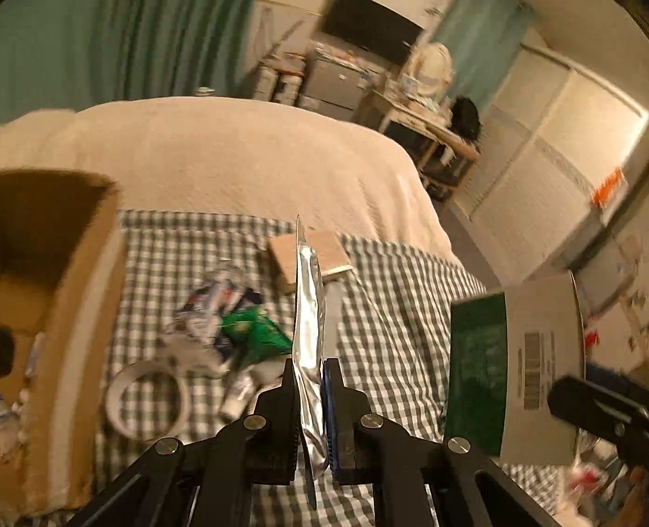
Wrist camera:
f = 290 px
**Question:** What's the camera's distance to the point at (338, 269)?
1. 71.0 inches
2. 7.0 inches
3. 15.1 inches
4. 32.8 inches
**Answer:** 3

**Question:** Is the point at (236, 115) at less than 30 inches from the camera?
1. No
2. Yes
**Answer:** 2

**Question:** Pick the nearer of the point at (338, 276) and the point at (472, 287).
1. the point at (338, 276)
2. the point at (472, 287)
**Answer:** 1

